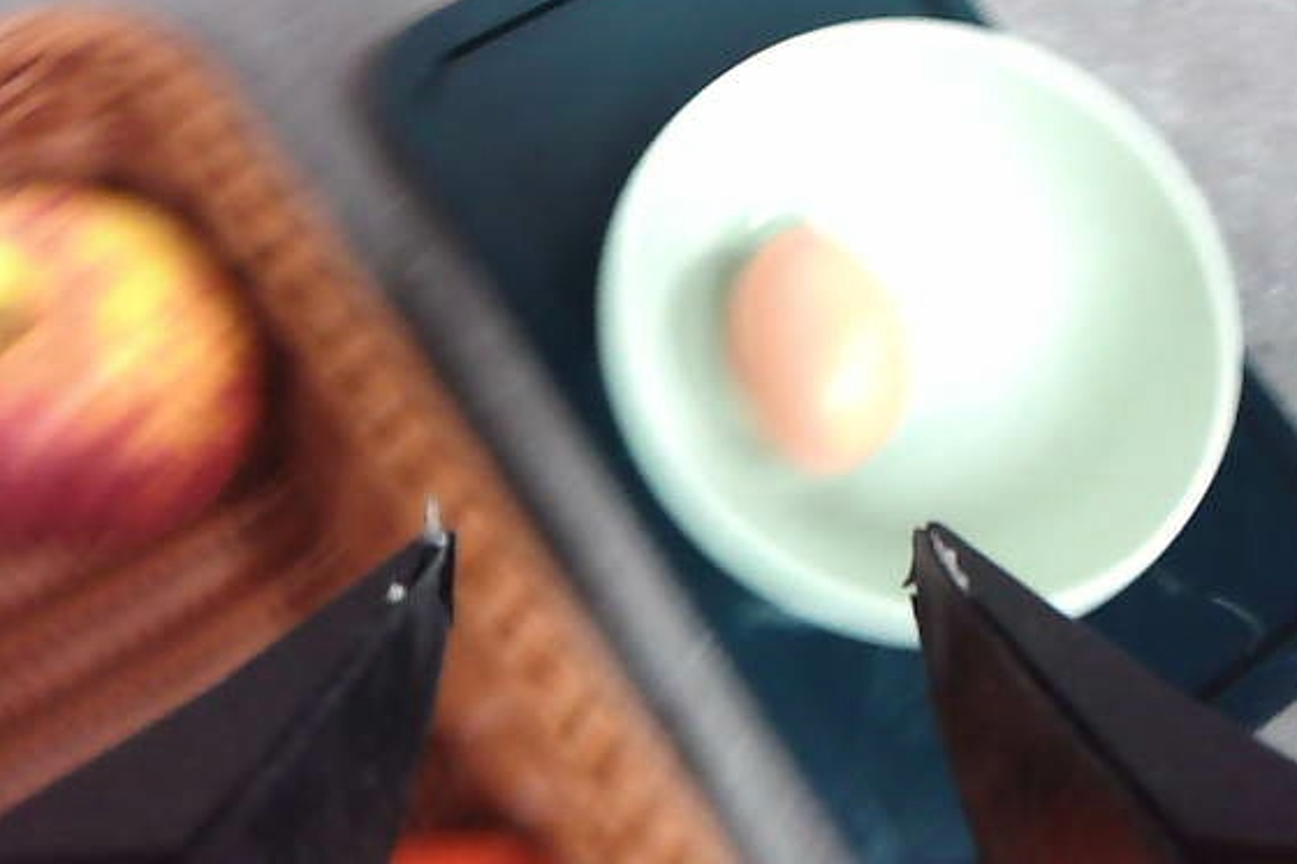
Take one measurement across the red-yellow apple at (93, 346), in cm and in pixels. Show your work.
Real size ≈ 6.7 cm
Edge pixels: (91, 533), (95, 188)
Apparent size = √((95 - 91)² + (533 - 188)²) = 345 px
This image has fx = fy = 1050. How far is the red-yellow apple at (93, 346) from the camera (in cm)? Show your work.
Depth = focal length · real size / apparent size = 1050 · 6.7 / 345 = 20.4 cm
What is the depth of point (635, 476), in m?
0.266
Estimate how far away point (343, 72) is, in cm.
29.3
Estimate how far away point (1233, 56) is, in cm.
32.5
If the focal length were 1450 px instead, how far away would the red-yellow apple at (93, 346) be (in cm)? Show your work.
Depth = focal length · real size / apparent size = 1450 · 6.7 / 345 = 28.2 cm
